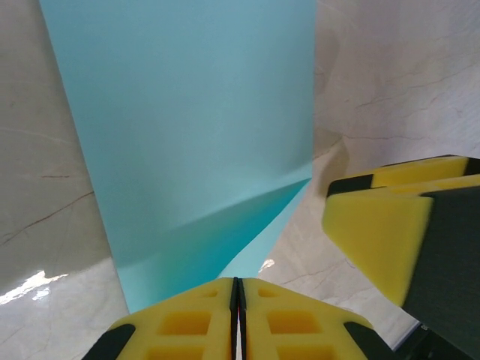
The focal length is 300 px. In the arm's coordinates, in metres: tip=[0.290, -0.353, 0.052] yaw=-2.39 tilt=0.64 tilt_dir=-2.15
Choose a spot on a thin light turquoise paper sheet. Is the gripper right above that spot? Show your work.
Thin light turquoise paper sheet: pixel (190, 91)
Spot straight below the gripper: (189, 247)
Offset right in the picture: about 0.003 m
Offset up in the picture: about 0.060 m
Picture right, in the arm's axes = (cos(yaw), sin(yaw)) = (cos(-2.39), sin(-2.39)) = (-0.731, -0.683)
Picture up, in the arm's axes = (-sin(yaw), cos(yaw)) = (0.683, -0.731)
Move = offset right * picture right + offset up * picture up = 0.003 * (-0.731, -0.683) + 0.060 * (0.683, -0.731) = (0.039, -0.046) m
New position = tip + move = (0.290, -0.353) + (0.039, -0.046) = (0.329, -0.399) m
Length of the move = sqrt(0.039^2 + (-0.046)^2) = 0.060 m
Lined up (within 0.02 m)? 0.060 >= 0.02, so no
